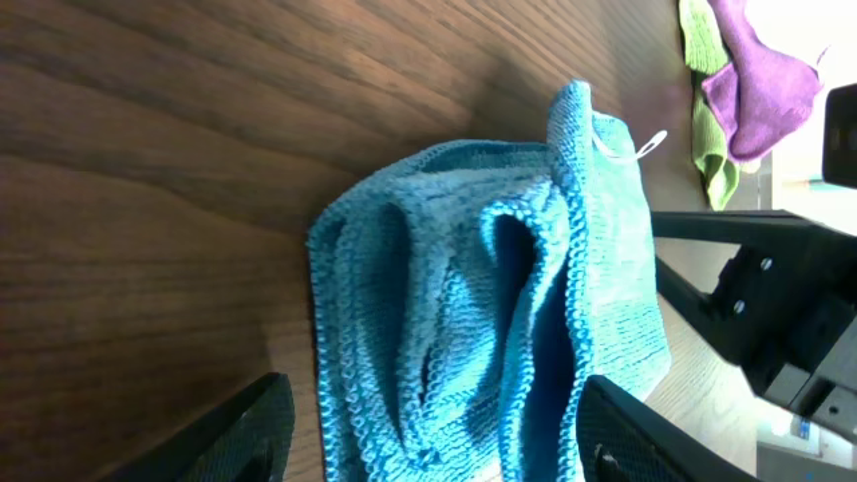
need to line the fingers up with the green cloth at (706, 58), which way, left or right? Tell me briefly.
Right, judging by the image.
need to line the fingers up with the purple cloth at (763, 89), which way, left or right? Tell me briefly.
Right, judging by the image.
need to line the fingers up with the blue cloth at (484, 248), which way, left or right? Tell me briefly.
Right, judging by the image.
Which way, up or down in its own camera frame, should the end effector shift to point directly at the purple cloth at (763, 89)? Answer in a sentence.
Shift up.
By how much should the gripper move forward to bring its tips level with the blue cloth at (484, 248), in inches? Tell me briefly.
Roughly 0.8 in.
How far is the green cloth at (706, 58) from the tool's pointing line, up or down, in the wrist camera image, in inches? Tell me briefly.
2.0 in up in the wrist view.
